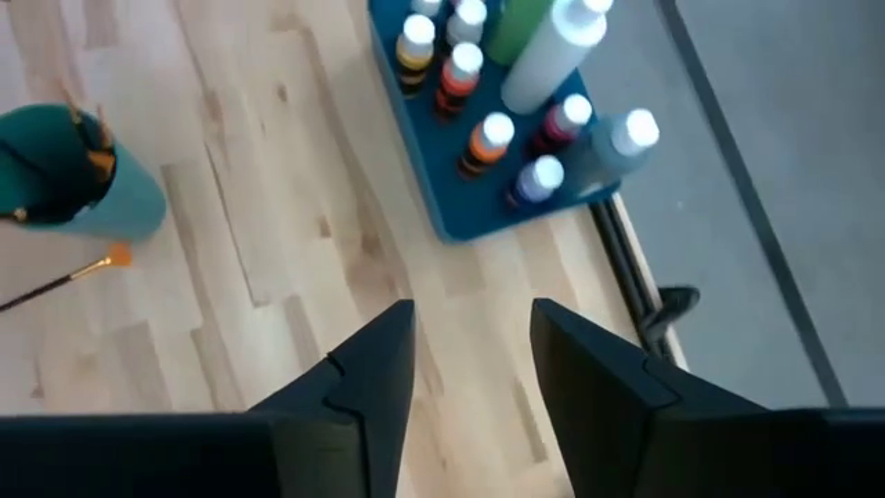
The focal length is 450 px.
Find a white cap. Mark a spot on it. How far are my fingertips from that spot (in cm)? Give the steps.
Where the fingertips would meet: pixel (484, 322), depth ≈ 10.9 cm
White cap: pixel (634, 133), depth ≈ 33.0 cm
Forward = object depth - fingertip depth = 33.0 - 10.9 = 22.1 cm
Right of the fingertips ≈ 13.2 cm
Down from the fingertips ≈ -10.1 cm
Straight-line distance = √(forward² + right² + down²) = √(22.1² + 13.2² + (-10.1)²) = 27.7 cm
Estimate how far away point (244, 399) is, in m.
0.40
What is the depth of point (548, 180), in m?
0.38
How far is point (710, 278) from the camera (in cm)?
149.3
